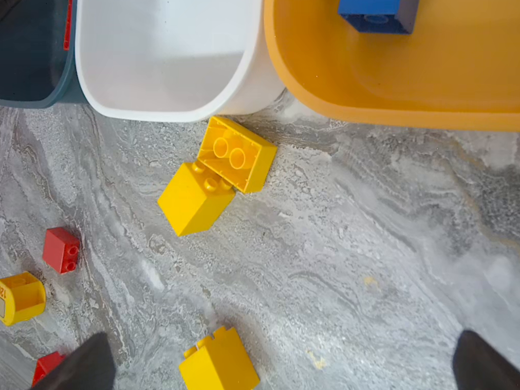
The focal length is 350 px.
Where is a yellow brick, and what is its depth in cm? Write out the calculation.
Pixel: (219, 374)
Endpoints: (187, 388), (249, 358)
Apparent size = √((249 - 187)² + (388 - 358)²) = 69 px
Physical size ≈ 4.5 cm
Depth = focal length × physical size / apparent size = 350 × 4.5 / 69 = 22.8 cm
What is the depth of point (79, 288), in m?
0.361
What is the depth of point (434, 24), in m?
0.184
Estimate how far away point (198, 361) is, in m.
0.231
